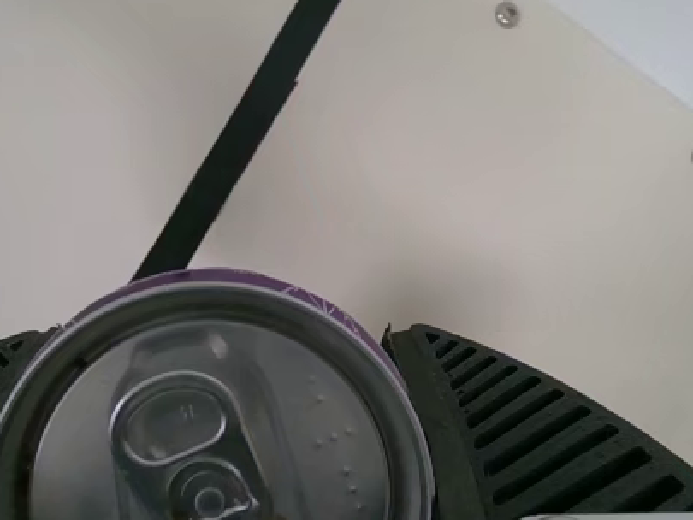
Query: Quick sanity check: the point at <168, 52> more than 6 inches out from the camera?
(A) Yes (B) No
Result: A
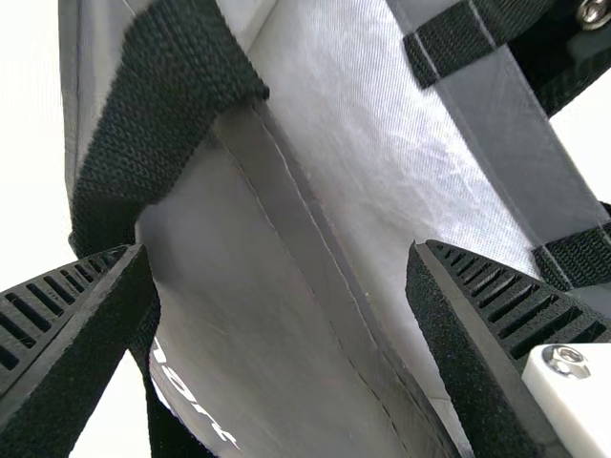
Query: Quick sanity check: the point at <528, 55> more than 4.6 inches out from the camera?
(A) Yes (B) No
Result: A
